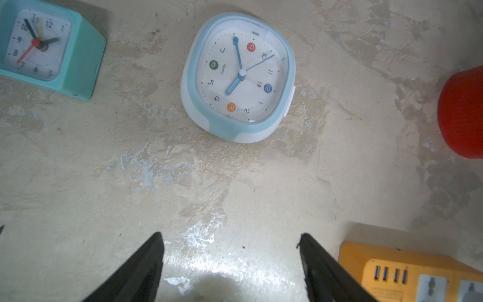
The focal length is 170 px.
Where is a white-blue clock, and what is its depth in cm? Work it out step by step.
Pixel: (239, 72)
Opposite edges: (219, 136), (260, 21)
Size in the image = √((260 − 219)² + (136 − 21)²) = 122 px
Real size ≈ 10.1 cm
Distance from the camera = focal length × real size ÷ size in the image = 170 × 10.1 ÷ 122 = 14.1 cm
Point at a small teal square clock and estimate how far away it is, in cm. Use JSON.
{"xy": [52, 46], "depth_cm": 13.0}
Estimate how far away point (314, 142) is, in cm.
18.8
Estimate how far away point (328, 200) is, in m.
0.188
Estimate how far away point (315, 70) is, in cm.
19.1
